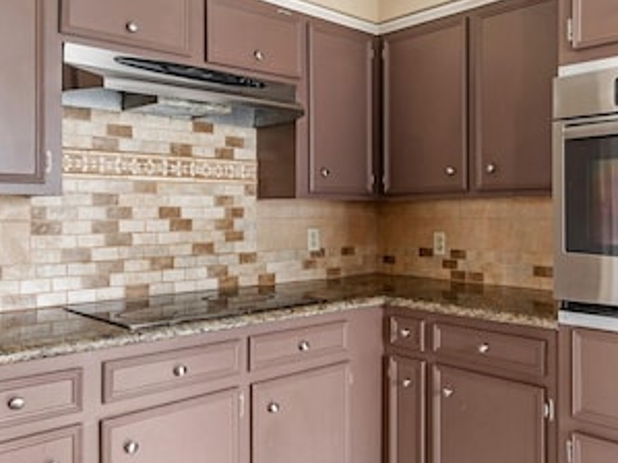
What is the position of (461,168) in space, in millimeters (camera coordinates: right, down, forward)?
(687, -282, 2614)

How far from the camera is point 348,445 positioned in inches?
100

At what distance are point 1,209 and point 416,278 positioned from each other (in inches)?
75.3

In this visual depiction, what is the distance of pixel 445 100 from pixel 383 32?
0.58 m

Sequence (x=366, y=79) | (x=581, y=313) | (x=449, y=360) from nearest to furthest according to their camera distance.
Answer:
(x=581, y=313), (x=449, y=360), (x=366, y=79)

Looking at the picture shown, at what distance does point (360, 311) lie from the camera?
2537 mm

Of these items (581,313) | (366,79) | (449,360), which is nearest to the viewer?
(581,313)

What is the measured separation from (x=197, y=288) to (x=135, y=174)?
57 centimetres

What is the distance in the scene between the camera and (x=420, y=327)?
245cm

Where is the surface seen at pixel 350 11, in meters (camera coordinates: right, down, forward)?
(0.21, -1.08, 2.89)

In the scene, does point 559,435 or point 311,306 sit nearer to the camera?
point 559,435

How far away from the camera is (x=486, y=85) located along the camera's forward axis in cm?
249

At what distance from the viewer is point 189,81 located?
214cm

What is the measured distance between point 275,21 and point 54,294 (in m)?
1.41

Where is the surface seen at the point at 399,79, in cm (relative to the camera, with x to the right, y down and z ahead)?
(46, -75, 290)

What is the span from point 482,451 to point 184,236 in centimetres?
150

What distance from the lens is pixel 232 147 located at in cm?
286

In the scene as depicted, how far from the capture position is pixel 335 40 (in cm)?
284

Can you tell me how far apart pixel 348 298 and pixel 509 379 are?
0.71 meters

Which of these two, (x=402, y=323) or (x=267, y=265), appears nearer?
(x=402, y=323)

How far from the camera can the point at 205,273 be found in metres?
2.78

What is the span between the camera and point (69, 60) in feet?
6.77

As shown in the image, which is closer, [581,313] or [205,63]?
[581,313]
